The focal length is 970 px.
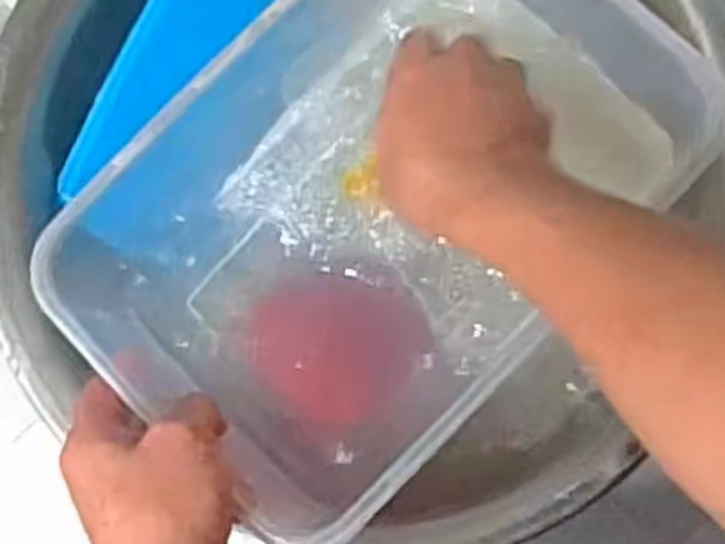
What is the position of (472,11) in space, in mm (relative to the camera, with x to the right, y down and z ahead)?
(63, -150, 558)

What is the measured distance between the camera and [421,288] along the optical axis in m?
0.578

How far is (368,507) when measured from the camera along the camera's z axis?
1.488 feet

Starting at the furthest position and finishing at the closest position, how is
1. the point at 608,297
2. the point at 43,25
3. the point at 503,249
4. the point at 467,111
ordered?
the point at 43,25
the point at 467,111
the point at 503,249
the point at 608,297

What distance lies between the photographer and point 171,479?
16.51 inches

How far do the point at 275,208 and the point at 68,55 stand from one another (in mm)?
176

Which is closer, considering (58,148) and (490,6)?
(490,6)

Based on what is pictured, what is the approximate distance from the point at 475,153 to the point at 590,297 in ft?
0.361

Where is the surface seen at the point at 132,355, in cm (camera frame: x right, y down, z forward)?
(-12.7, 4.6, 54.1)

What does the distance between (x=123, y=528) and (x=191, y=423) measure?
0.054 m

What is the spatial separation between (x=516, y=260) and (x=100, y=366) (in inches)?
8.58

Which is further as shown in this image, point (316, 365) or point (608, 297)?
point (316, 365)

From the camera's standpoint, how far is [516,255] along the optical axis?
1.286 feet

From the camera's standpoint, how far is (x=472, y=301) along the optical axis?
570 millimetres

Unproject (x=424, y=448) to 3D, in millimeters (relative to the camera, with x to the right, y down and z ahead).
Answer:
(29, 83, 459)

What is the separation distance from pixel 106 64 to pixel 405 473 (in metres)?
0.354

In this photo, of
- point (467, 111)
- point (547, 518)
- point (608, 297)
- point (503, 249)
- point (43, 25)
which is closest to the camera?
point (608, 297)

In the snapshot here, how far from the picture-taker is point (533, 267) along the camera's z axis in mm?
383

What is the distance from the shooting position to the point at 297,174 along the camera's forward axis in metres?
0.586

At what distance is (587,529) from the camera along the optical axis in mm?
670

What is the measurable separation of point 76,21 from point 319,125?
0.583 feet

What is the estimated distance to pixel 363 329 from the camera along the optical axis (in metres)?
0.606

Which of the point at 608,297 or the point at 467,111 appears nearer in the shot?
the point at 608,297
